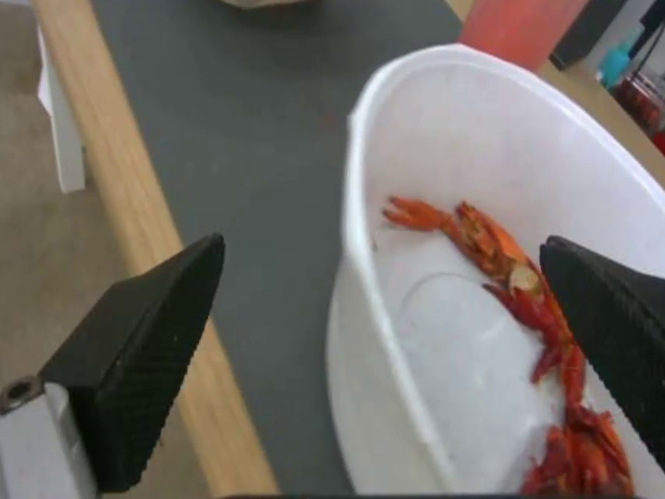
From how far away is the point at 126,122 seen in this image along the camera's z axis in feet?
0.75

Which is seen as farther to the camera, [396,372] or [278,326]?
[278,326]

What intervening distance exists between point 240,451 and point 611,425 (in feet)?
0.65

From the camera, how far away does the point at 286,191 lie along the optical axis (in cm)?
24.4

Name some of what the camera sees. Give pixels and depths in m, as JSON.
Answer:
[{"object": "red shellfish scraps", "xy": [536, 309], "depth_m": 0.242}]

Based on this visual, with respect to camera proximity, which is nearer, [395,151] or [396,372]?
[396,372]

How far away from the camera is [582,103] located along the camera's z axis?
0.51 metres

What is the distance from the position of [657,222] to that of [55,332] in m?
1.11

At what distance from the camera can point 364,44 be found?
357 millimetres

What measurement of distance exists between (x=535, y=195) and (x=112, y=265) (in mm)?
1070

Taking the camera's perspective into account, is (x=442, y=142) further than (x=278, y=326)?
Yes

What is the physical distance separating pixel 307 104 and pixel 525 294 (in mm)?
187

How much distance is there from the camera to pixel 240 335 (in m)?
0.19

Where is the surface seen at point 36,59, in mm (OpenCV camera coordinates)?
(-941, -453, 1234)

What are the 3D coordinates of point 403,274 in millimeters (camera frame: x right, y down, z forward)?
(45, 12, 240)

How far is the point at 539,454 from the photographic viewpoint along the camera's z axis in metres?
0.20

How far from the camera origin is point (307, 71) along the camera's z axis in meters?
0.31

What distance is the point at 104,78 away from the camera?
0.24 m
